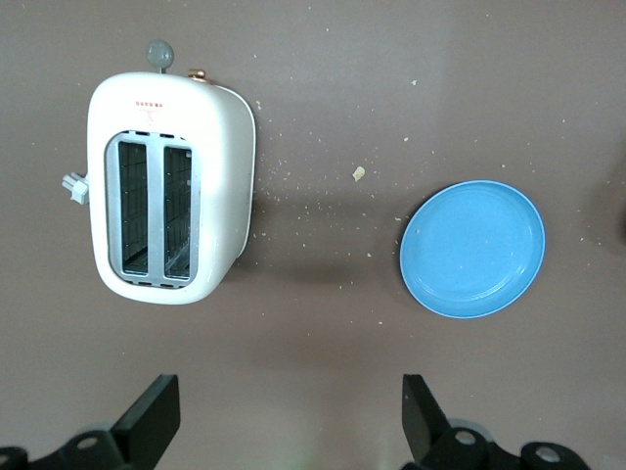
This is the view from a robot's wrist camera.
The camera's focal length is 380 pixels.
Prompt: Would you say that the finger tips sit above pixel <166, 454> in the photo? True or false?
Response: True.

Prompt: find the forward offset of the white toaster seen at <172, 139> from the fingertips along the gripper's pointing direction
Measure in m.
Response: The fingertips would draw even with the white toaster seen at <172, 139> after a forward move of 0.187 m.

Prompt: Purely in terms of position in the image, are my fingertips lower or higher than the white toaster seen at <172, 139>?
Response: In the image, the fingertips appear lower than the white toaster seen at <172, 139>.

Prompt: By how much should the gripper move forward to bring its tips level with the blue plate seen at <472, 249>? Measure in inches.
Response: Along the gripper's pointing direction, the blue plate seen at <472, 249> lies ahead of the fingertips by 14.6 in.

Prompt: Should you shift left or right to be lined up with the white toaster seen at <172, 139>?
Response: Aligning the TCP with the white toaster seen at <172, 139> requires a shift to the left.

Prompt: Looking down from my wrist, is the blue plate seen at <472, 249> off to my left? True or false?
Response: false

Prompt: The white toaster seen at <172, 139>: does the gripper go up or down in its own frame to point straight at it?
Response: In the gripper's frame, pointing straight at the white toaster seen at <172, 139> requires the gripper to move up.

